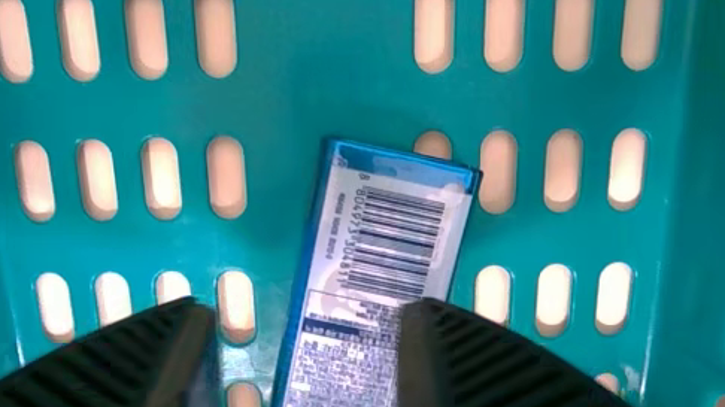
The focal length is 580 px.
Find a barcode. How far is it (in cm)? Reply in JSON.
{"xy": [394, 227], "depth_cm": 14.5}
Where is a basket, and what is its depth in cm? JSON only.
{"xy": [625, 70], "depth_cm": 15.0}
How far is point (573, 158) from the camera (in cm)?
15.7
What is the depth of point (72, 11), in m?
0.14
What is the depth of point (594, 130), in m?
0.15
